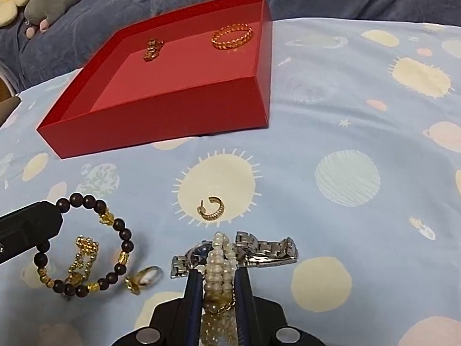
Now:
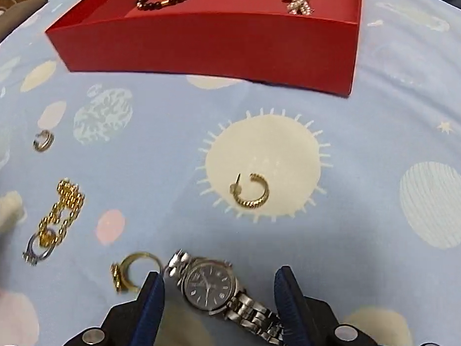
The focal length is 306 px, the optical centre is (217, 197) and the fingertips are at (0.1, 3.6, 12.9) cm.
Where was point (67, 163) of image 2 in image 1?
[79, 224]
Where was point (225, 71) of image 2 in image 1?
[178, 133]
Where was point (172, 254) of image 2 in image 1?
[170, 260]
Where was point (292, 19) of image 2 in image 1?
[217, 84]
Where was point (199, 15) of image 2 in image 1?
[149, 99]
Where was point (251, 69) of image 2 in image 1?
[196, 127]
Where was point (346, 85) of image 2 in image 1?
[264, 119]
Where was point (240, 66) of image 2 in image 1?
[188, 127]
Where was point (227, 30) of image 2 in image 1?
[171, 105]
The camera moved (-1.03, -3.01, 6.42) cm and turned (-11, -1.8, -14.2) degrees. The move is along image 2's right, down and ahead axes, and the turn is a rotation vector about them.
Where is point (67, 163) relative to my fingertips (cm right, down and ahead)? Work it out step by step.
In image 1: (79, 224)
Lens distortion: too large to triangulate
Estimated depth: about 18.2 cm
Right of the camera: about -9.8 cm
Down from the camera: about -2.3 cm
Offset = (right, down, depth) - fingertips = (-9.8, -2.3, 18.2) - (0.1, 3.6, 12.9) = (-9.9, -5.9, 5.3) cm
Between the fingers? no
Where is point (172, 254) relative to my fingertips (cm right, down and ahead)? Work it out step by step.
In image 1: (170, 260)
Lens distortion: small
Without the rotation = (170, 260) rotated by (11, 1.8, 14.2) degrees = (174, 189)
Shift in y = 189 - 254 = -65 px
Pixels from centre = 189 - 197 = -8 px
Depth = (focal length * move down - pixels from centre * move ahead) / shift = (306 * (-3.01) - (-8) * 6.42) / (-65) = (-921.06 - (-51.36)) / (-65) = -869.7 / (-65) = 13.4 cm
Right of the camera = (x - centre x) * depth / focal length = (172 - 217) * 13.4 / 306 = -2.0 cm
Down from the camera = (y - centre y) * depth / focal length = (254 - 197) * 13.4 / 306 = 2.5 cm
Offset = (right, down, depth) - fingertips = (-2.0, 2.5, 13.4) - (0.1, 3.6, 12.9) = (-2.1, -1.1, 0.5) cm
Between the fingers? maybe
